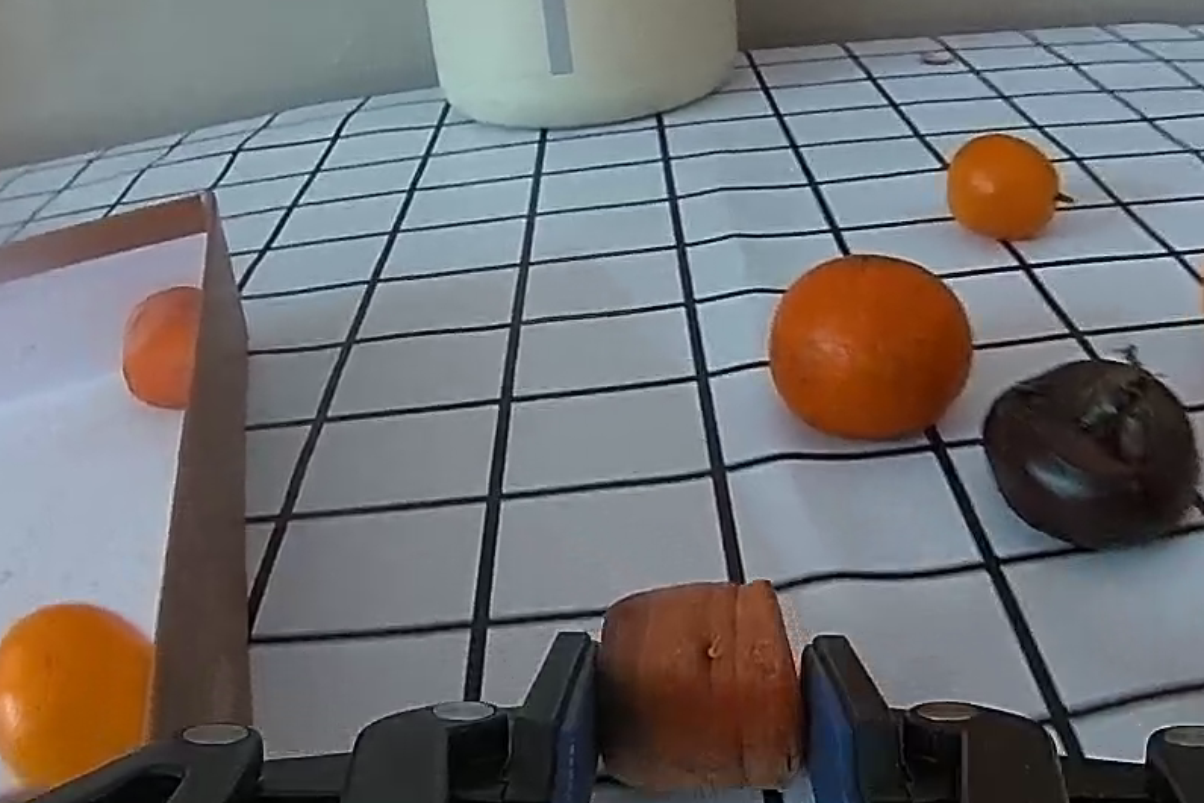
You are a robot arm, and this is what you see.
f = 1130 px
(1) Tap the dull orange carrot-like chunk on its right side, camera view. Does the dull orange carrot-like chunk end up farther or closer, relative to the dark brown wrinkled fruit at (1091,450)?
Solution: Farther
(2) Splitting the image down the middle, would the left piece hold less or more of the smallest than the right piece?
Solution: Less
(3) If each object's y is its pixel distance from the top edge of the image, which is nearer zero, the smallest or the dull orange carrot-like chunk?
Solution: The smallest
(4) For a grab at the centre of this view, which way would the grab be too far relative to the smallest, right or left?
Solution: Left
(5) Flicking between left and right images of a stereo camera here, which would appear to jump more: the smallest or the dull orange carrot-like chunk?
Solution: The dull orange carrot-like chunk
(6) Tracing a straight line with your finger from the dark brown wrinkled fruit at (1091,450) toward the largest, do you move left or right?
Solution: Left
